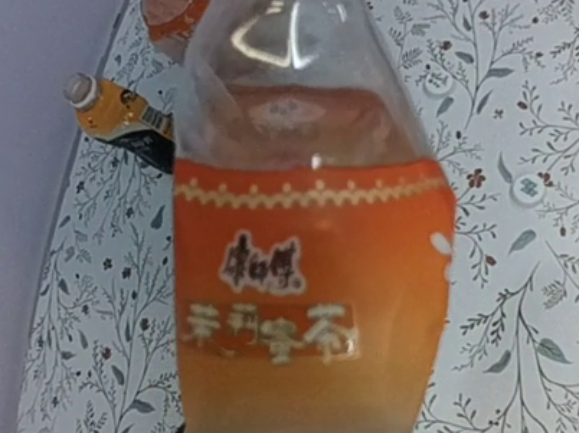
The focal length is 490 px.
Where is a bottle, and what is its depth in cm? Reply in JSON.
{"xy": [314, 197], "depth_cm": 5.9}
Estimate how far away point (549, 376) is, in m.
0.346
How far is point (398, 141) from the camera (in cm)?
6.7
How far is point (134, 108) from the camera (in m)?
0.432
